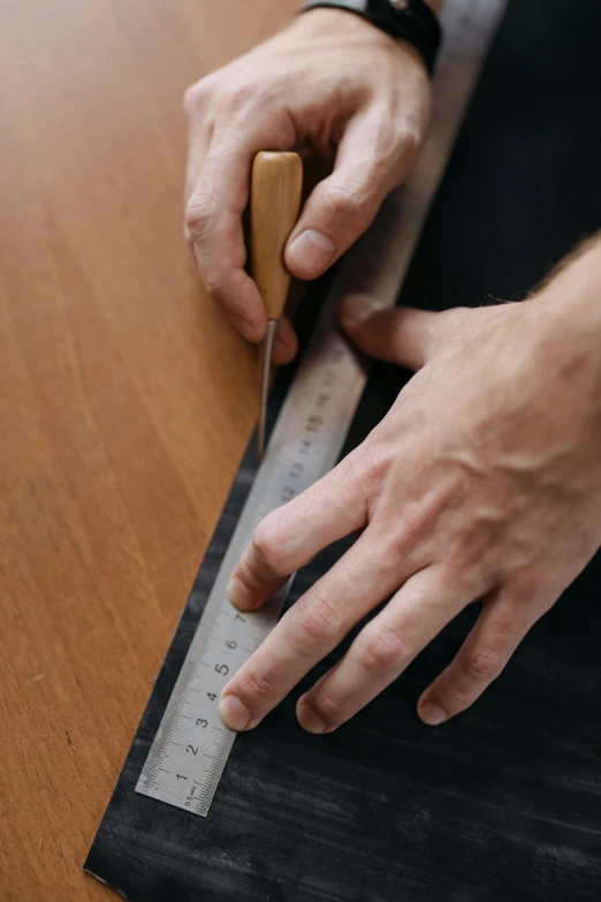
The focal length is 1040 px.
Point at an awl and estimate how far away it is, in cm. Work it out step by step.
Pixel: (271, 250)
Opposite edges: (261, 455), (278, 153)
Apparent size = sqrt((278 - 261)**2 + (455 - 153)**2) = 302 px
Real size ~ 12.0 cm
Distance = focal length * real size / apparent size = 1040 * 12.0 / 302 = 41.3 cm
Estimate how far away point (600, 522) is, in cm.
37.6
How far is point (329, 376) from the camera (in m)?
0.471
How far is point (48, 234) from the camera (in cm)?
48.2
